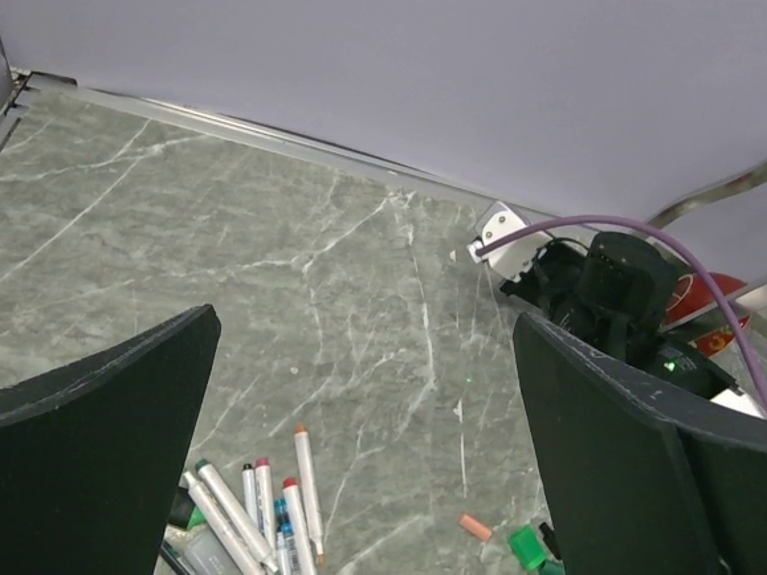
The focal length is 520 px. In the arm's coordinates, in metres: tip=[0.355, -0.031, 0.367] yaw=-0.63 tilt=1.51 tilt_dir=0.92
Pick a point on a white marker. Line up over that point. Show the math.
White marker: at (217, 522)
Where the gripper would land: (227, 516)
Offset right in the image ≈ -0.006 m
Offset up in the image ≈ -0.005 m
Image right, in the arm's axes = (cos(yaw), sin(yaw)) = (cos(-0.63), sin(-0.63)) = (0.808, -0.589)
Image up, in the arm's axes = (-sin(yaw), cos(yaw)) = (0.589, 0.808)
Move = offset right × image right + offset up × image up = -0.006 × (0.808, -0.589) + (-0.005) × (0.589, 0.808) = (-0.008, -0.001) m
Target = tip + move = (0.355, -0.031) + (-0.008, -0.001) = (0.347, -0.032) m
Distance to move = √((-0.008)² + (-0.001)²) = 0.008 m
Already lined up (within 0.02 m)? 0.008 < 0.02, so yes
